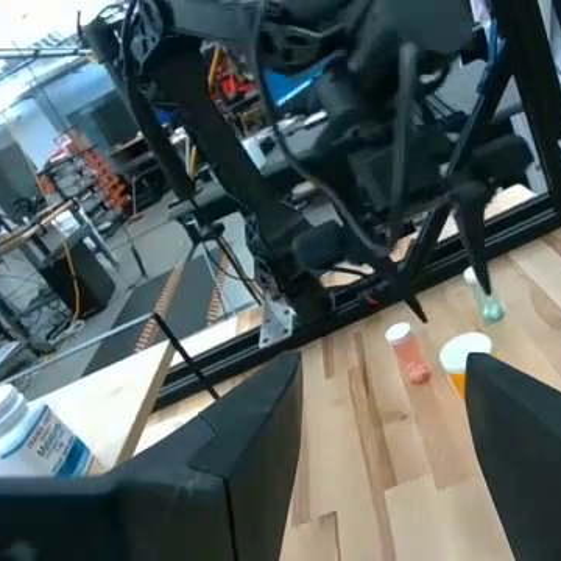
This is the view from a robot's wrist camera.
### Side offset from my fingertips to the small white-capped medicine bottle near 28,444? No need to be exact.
Estimate: 215 millimeters to the left.

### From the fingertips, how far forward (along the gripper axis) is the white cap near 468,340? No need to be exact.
Close to 291 millimeters.

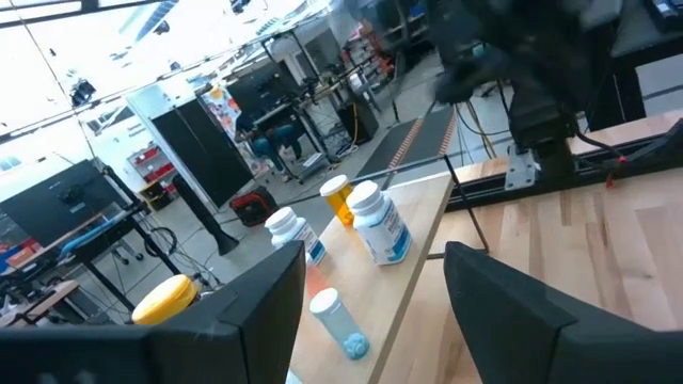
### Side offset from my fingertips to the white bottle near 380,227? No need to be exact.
Estimate: 26 millimeters to the right.

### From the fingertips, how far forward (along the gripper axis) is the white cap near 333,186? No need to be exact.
Close to 375 millimeters.

